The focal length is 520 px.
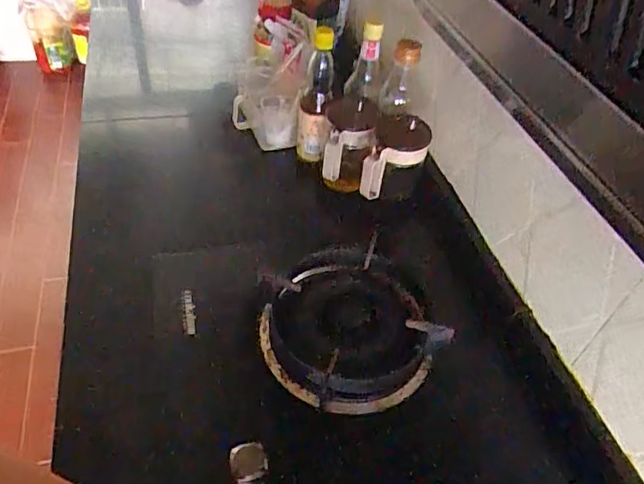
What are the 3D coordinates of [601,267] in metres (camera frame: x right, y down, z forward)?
(0.296, 0.026, 0.553)

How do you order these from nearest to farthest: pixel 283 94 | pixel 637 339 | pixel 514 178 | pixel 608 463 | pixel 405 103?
pixel 637 339 < pixel 608 463 < pixel 514 178 < pixel 405 103 < pixel 283 94

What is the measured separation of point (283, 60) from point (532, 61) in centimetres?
48.1

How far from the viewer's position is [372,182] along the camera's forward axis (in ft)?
2.654

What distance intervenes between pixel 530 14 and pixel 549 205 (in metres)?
0.286

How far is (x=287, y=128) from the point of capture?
976 millimetres

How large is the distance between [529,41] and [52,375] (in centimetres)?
171.0

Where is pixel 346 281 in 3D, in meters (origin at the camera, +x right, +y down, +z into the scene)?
(0.034, 0.055, 0.726)

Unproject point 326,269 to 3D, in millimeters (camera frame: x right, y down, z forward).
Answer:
(6, 39, 741)

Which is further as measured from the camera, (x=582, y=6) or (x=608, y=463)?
(x=582, y=6)

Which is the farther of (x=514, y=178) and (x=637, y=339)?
(x=514, y=178)

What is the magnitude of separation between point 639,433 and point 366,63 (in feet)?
2.123

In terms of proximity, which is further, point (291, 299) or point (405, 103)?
point (405, 103)

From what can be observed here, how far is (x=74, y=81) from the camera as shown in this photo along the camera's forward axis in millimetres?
2581

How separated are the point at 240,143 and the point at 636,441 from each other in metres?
0.838

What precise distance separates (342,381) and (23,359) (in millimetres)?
1499

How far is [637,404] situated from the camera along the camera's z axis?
536 mm

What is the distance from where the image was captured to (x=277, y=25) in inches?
42.93

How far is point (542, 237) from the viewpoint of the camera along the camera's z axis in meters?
0.645

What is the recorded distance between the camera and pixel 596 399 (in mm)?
593

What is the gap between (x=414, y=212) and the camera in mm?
894

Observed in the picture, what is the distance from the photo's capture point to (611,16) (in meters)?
0.715

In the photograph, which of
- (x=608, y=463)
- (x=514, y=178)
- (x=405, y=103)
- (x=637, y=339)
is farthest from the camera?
(x=405, y=103)
